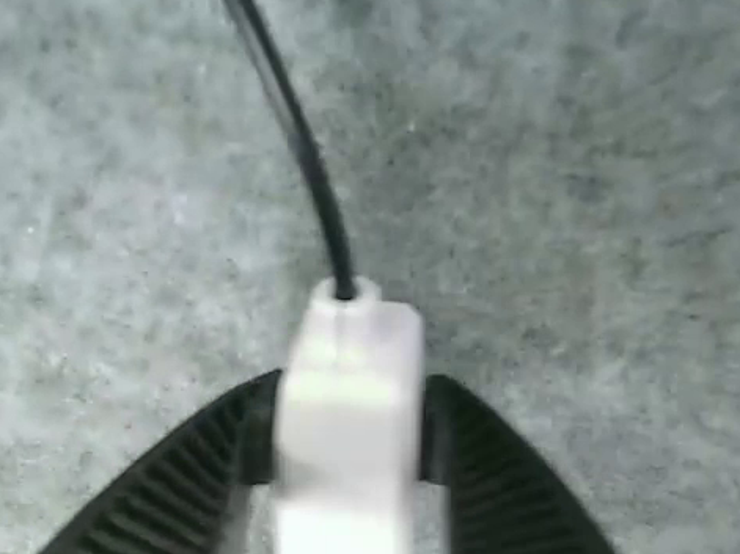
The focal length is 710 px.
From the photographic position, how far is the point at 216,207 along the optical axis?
0.122 meters

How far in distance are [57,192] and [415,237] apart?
62mm

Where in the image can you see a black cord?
(296, 118)

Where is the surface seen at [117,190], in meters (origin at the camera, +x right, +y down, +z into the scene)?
(-0.043, -0.015, 0.121)

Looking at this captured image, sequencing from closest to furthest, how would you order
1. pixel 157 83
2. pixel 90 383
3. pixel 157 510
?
pixel 157 510, pixel 157 83, pixel 90 383

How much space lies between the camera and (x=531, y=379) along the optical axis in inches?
5.46

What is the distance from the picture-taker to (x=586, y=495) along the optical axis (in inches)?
5.96

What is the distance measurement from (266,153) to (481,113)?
0.036m

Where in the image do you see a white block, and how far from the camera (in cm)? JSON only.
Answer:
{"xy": [348, 457], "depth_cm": 11.0}

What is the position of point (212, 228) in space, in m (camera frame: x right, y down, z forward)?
(-0.028, -0.009, 0.124)

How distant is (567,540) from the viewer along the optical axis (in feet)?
0.297

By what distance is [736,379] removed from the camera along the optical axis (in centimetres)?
13.9

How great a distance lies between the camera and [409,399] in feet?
0.361

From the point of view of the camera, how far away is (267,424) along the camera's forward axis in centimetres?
11.2

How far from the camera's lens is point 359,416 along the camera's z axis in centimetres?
10.8

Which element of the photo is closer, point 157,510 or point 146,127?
point 157,510

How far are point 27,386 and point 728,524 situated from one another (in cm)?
14.8

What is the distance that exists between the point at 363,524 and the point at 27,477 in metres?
0.080
